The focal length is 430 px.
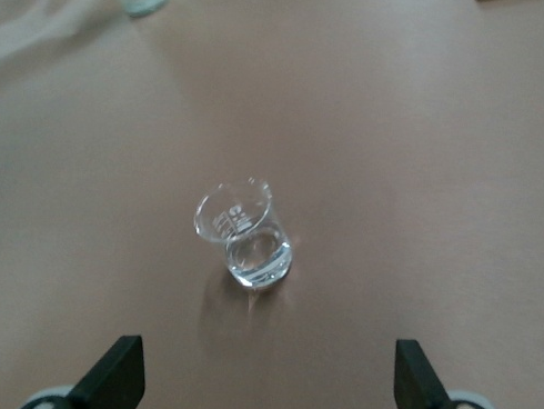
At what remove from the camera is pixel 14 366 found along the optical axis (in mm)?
303

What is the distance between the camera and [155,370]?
0.885ft

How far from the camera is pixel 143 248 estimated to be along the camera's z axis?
1.114ft

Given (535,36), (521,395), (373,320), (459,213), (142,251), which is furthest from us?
(535,36)

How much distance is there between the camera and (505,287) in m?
0.237

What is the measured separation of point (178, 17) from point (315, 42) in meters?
0.249

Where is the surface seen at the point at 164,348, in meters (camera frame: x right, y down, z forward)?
(-0.067, 0.090, 0.278)

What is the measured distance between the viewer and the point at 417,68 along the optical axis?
0.386 metres

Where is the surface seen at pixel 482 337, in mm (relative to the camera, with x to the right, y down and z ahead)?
(113, 71, 224)

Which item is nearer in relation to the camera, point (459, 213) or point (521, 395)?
point (521, 395)

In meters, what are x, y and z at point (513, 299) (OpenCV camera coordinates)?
(0.135, 0.053, 0.232)

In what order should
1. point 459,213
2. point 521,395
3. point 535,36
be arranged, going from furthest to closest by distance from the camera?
point 535,36, point 459,213, point 521,395

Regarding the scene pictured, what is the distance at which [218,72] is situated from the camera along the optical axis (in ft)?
1.574

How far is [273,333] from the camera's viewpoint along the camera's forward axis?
0.262 metres

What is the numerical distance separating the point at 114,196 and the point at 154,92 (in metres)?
0.155

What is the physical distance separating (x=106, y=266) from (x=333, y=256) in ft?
0.580

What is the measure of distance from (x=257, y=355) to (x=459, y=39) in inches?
13.43

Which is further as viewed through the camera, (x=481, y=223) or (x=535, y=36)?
(x=535, y=36)

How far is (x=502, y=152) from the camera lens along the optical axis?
0.297 metres

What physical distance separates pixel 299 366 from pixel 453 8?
0.395 meters

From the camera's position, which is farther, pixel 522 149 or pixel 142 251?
pixel 142 251

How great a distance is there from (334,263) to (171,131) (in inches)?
9.18

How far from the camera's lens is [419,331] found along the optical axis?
0.237m
